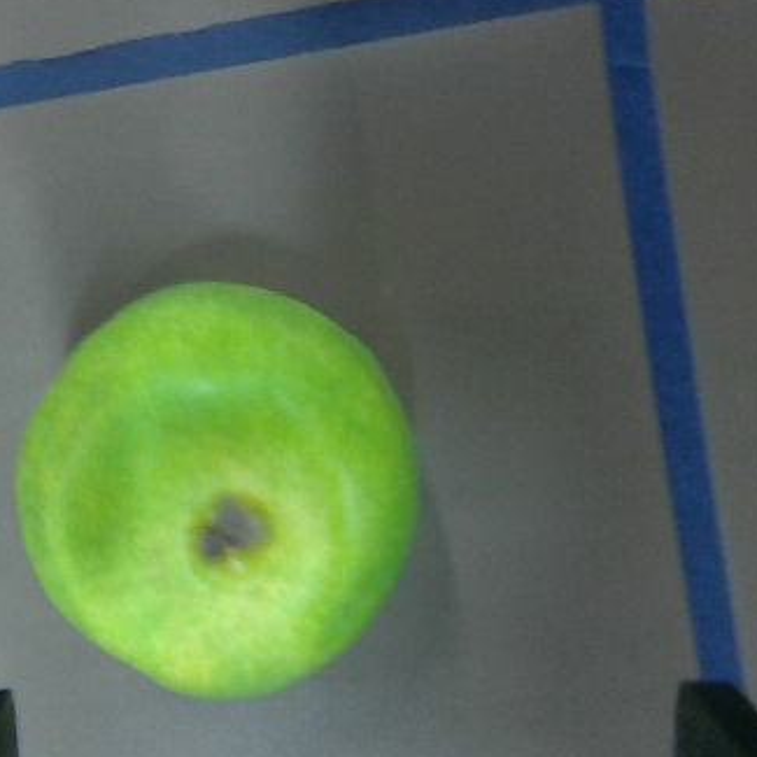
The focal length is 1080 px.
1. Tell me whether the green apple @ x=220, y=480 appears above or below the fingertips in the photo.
above
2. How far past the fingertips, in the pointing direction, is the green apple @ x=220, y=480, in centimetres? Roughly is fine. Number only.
3
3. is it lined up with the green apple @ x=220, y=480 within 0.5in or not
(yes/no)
no
